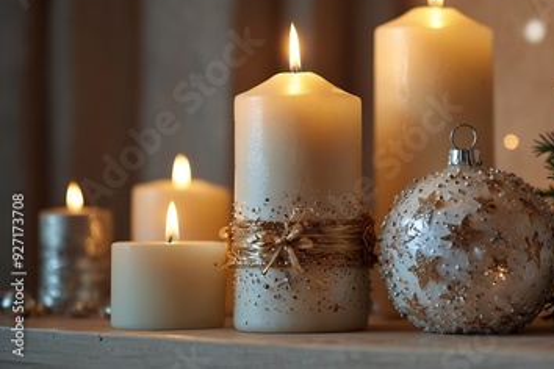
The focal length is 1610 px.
<question>How long is it, the textured silver candle near column 75, row 260, in cm?</question>
<answer>roughly 6.8 cm</answer>
<question>the textured silver candle near column 75, row 260 how wide
I need it in cm.</question>
<answer>roughly 4.5 cm</answer>
<question>How wide do my fingers need to spread to hold the silver glitter ornament near column 470, row 249, in cm?</question>
<answer>roughly 9.5 cm</answer>
